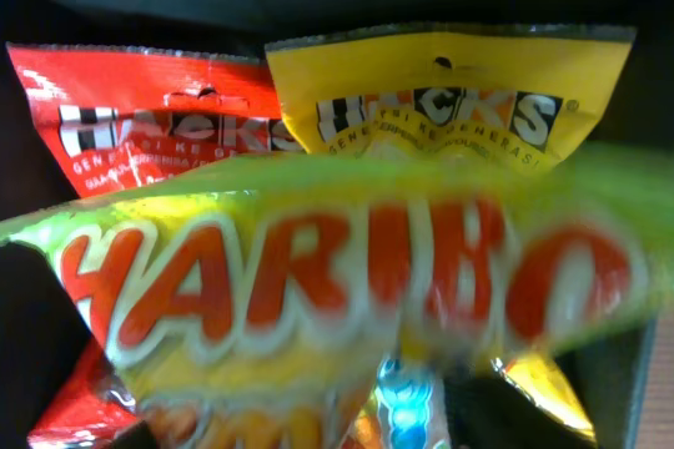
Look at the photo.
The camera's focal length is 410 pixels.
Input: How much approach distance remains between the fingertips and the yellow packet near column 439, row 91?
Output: 7.6 centimetres
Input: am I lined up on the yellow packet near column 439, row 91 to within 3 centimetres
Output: No
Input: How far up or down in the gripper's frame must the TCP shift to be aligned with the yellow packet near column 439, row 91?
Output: Up 5.4 centimetres
